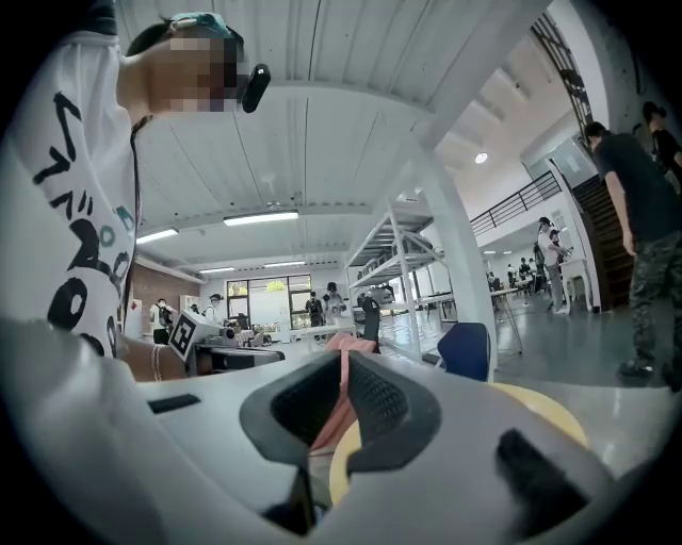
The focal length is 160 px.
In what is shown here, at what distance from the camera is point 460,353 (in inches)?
36.80

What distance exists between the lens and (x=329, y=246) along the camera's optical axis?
470.8 cm

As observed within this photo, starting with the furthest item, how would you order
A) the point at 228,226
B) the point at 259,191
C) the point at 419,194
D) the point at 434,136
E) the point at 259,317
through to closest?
1. the point at 419,194
2. the point at 259,317
3. the point at 228,226
4. the point at 259,191
5. the point at 434,136

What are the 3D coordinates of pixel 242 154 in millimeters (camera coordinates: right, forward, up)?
(-1243, 1474, 1390)

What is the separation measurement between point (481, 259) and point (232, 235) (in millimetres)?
4343

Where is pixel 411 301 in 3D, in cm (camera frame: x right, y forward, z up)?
(51.0, 120.4, -24.0)

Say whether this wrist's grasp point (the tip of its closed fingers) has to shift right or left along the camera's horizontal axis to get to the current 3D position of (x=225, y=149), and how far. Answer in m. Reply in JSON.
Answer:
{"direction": "left", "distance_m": 1.387}

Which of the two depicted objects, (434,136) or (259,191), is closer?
(434,136)

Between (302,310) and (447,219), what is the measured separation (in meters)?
4.79

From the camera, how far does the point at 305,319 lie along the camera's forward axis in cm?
507.4

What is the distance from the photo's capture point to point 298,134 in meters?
1.42

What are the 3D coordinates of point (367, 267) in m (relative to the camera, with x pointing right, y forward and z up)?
(0.302, 2.370, 0.053)

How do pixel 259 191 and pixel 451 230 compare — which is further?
pixel 259 191

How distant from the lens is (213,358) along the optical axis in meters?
0.18

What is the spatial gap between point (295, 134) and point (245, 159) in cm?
70.5

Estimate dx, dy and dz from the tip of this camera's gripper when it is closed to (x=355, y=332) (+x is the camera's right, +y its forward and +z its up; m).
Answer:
(0.147, 2.408, -0.943)

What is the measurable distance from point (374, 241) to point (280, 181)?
1596 mm

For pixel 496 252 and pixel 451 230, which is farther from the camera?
pixel 496 252

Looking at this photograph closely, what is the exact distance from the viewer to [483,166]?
4.50m

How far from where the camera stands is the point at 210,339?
0.665ft

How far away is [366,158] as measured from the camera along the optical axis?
6.177ft

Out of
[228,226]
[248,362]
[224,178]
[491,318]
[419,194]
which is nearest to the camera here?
[248,362]

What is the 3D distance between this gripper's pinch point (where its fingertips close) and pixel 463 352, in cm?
127.4

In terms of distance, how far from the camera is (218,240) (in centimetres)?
320.6

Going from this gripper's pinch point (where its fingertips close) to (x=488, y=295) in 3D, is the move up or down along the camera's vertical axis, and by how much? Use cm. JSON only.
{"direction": "down", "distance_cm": 15.3}

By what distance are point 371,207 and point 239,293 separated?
4721 mm

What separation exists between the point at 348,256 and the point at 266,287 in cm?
289.0
